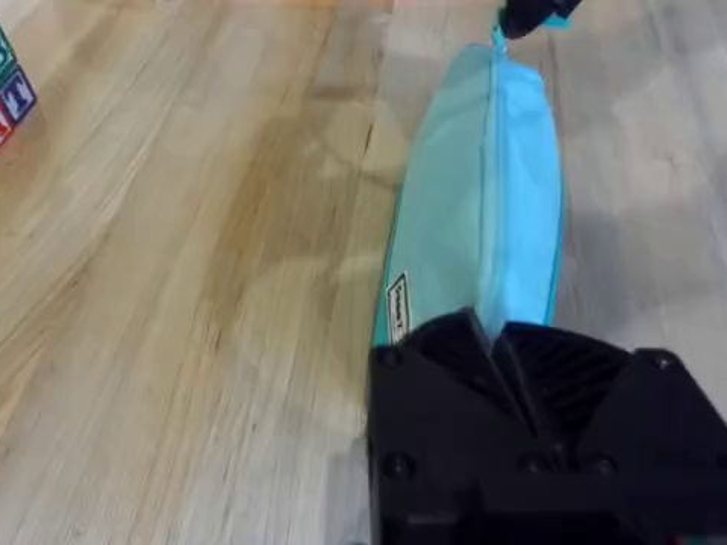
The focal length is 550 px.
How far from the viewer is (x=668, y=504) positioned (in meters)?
0.09

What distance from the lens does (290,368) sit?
279mm

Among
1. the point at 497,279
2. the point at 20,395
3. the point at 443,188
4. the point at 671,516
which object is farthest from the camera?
the point at 20,395

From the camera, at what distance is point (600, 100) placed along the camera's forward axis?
413 millimetres

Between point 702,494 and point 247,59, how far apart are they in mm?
405

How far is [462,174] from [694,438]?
137mm

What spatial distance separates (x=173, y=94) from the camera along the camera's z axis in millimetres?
389

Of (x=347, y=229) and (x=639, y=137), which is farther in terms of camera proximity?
(x=639, y=137)

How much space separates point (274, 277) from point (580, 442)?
0.22 meters

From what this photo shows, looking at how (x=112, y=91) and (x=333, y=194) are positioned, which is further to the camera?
(x=112, y=91)

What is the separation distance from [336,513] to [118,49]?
0.37 m

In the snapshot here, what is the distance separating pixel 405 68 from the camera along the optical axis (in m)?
0.42

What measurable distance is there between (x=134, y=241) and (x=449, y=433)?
257 mm

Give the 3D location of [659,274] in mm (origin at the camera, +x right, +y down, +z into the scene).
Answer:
(174, 1, 325)

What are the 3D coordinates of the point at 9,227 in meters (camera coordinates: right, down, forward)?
(-0.203, -0.026, 0.317)

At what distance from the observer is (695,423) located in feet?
0.37

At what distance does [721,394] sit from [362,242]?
0.21 metres

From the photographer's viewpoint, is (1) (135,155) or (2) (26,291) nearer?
(2) (26,291)

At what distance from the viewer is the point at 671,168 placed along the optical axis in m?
0.38

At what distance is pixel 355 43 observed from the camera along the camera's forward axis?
0.43 m

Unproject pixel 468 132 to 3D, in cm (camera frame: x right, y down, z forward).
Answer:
(4.4, -5.9, 23.2)

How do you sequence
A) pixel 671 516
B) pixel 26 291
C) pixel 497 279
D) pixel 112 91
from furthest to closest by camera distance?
1. pixel 112 91
2. pixel 26 291
3. pixel 497 279
4. pixel 671 516

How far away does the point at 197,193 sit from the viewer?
13.39 inches
